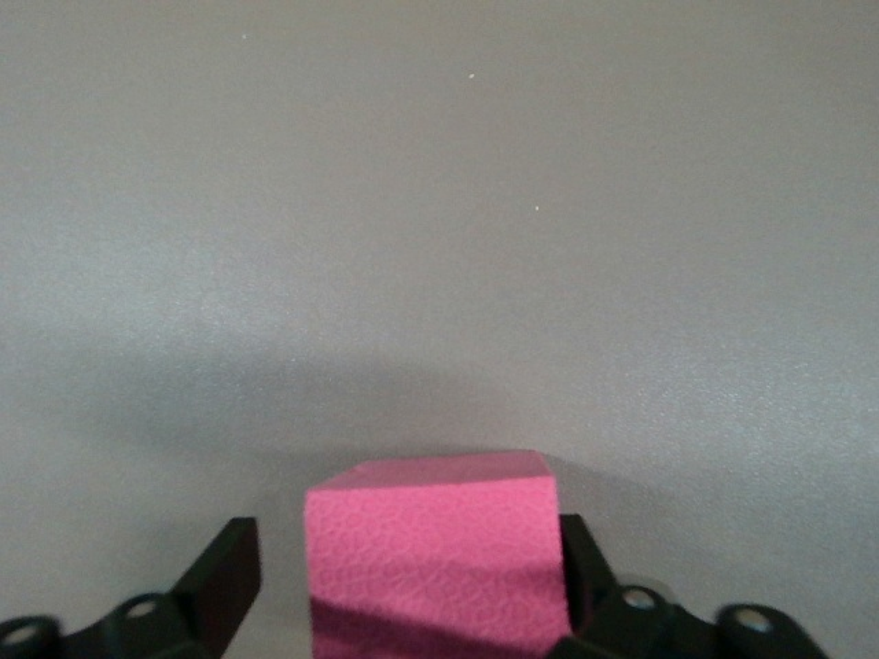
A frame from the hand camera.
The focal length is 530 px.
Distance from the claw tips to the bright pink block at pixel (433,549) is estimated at 41 millimeters.
